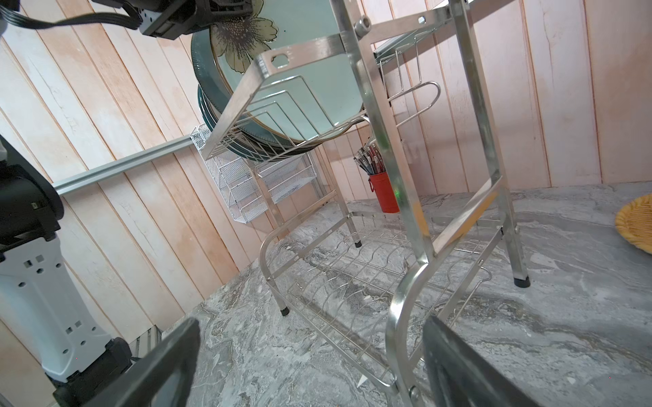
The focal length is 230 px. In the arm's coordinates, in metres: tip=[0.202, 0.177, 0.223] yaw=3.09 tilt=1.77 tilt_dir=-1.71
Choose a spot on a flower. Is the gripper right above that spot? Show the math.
Flower: at (241, 36)
Where the gripper would land: below the image
Offset right in the image ≈ 0.004 m
Offset up in the image ≈ 0.225 m
Image right, in the arm's axes = (cos(yaw), sin(yaw)) = (cos(3.09), sin(3.09)) = (-0.999, 0.052)
Image up, in the arm's axes = (-sin(yaw), cos(yaw)) = (-0.052, -0.999)
Move = offset right × image right + offset up × image up = 0.004 × (-0.999, 0.052) + 0.225 × (-0.052, -0.999) = (-0.016, -0.225) m
Goal = tip + move = (0.202, 0.177) + (-0.016, -0.225) = (0.186, -0.048) m
Length of the move = √((-0.016)² + (-0.225)²) = 0.226 m
Lined up (within 0.02 m)? 0.226 ≥ 0.02, so no
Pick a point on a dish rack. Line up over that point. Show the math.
Dish rack: at (383, 270)
Where the gripper would land: below the image
Offset right in the image ≈ 0.069 m
Offset up in the image ≈ 0.321 m
Image right, in the arm's axes = (cos(yaw), sin(yaw)) = (cos(3.09), sin(3.09)) = (-0.999, 0.052)
Image up, in the arm's axes = (-sin(yaw), cos(yaw)) = (-0.052, -0.999)
Move = offset right × image right + offset up × image up = 0.069 × (-0.999, 0.052) + 0.321 × (-0.052, -0.999) = (-0.086, -0.317) m
Goal = tip + move = (0.202, 0.177) + (-0.086, -0.317) = (0.116, -0.140) m
Length of the move = √((-0.086)² + (-0.317)²) = 0.328 m
Lined up to begin with (within 0.02 m)? 0.328 ≥ 0.02, so no
